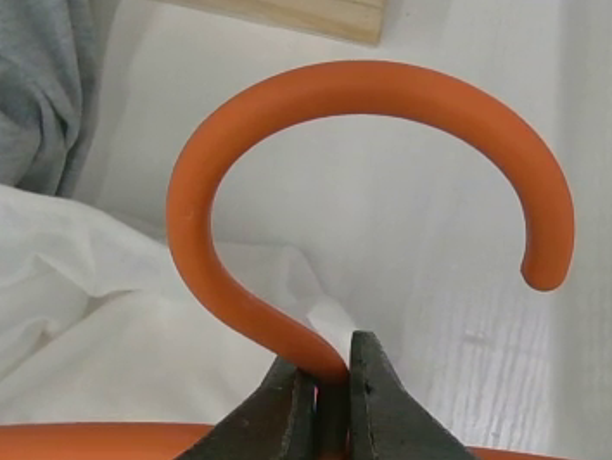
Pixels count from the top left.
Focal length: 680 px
Could you estimate how far the spot at (178,296) is from the camera in mm?
approximately 282mm
Could you tell me how far apart the spot at (178,296) and the spot at (303,457) really are in mm?
approximately 207mm
Quick one: depth of the spot at (303,457) in mm?
approximately 82mm
